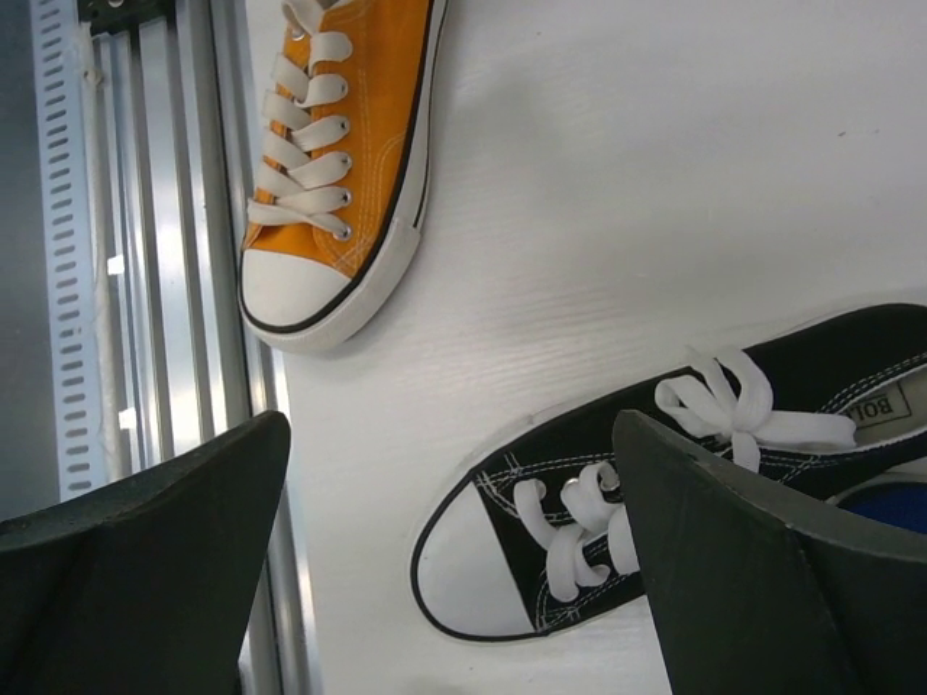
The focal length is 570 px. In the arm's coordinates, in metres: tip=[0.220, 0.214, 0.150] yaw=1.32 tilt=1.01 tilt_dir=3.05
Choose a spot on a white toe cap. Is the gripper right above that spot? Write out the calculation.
White toe cap: pixel (478, 565)
Going straight down, the gripper lands at: (518, 423)
Error right in the picture ~ -0.013 m
Error up in the picture ~ -0.060 m
Picture right, in the arm's axes = (cos(yaw), sin(yaw)) = (cos(1.32), sin(1.32)) = (0.248, 0.969)
Picture up, in the arm's axes = (-sin(yaw), cos(yaw)) = (-0.969, 0.248)
Move = error right * picture right + error up * picture up = -0.013 * (0.248, 0.969) + (-0.060) * (-0.969, 0.248) = (0.055, -0.027) m
Target = tip + move = (0.220, 0.214) + (0.055, -0.027) = (0.275, 0.187) m
Distance to move = sqrt(0.055**2 + (-0.027)**2) = 0.061 m
Lined up (within 0.02 m)? 0.061 >= 0.02, so no
